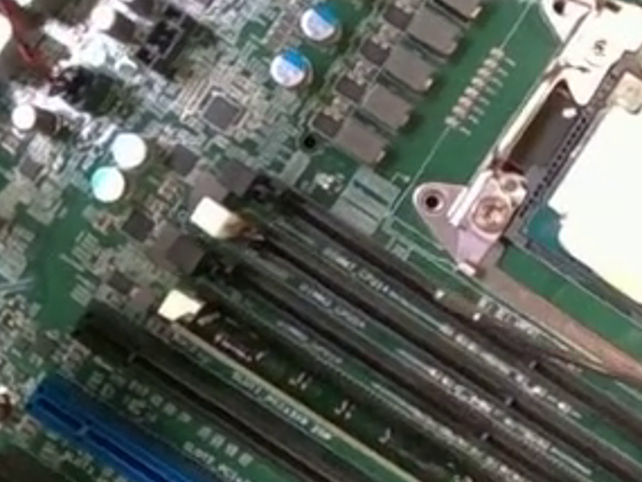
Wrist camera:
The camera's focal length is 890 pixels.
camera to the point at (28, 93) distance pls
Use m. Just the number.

0.220

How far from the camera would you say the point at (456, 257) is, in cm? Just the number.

21.1

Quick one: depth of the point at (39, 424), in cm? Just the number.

22.5

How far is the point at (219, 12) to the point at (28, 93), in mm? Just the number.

50

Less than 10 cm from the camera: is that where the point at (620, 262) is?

No.

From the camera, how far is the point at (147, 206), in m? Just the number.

0.219

